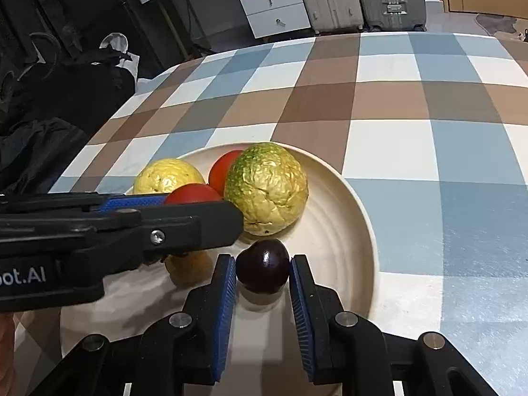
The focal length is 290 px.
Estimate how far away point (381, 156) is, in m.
0.183
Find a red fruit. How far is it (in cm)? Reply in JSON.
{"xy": [217, 177], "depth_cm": 18.3}
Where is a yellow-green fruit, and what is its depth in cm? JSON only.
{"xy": [267, 183], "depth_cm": 14.1}
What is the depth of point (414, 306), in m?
0.115
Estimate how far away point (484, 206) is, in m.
0.131
